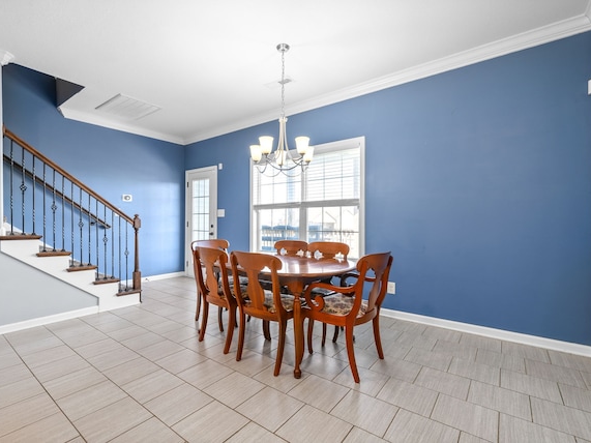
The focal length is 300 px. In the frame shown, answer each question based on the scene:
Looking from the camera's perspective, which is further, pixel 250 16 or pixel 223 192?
pixel 223 192

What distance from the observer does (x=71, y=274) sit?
134 inches

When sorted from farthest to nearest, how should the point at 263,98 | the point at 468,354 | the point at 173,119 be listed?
the point at 173,119
the point at 263,98
the point at 468,354

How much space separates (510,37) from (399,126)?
1173mm

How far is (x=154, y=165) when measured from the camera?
553cm

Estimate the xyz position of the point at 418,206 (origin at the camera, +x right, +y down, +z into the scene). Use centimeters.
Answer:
(134, -16, 331)

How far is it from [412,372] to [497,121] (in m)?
2.40

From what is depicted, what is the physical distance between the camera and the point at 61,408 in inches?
68.6

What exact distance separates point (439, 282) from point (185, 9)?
11.2 feet

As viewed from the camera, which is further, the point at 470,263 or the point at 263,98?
the point at 263,98

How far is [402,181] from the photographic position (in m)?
3.43

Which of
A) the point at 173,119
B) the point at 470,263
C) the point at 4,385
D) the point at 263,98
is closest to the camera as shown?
the point at 4,385

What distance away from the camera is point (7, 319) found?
115 inches

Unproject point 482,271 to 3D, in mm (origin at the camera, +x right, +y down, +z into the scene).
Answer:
(1807, 485, 2961)

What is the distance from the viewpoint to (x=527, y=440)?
5.15 feet

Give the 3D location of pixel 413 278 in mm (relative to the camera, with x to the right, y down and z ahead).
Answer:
(1292, 631, 3340)

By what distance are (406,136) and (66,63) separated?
374 centimetres

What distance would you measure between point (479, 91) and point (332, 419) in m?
3.14

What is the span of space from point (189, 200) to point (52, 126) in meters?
2.41

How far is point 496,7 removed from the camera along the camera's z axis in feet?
7.79

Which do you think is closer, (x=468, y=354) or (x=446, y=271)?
(x=468, y=354)

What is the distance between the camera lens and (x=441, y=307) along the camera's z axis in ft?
10.4

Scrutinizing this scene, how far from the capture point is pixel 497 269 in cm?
289
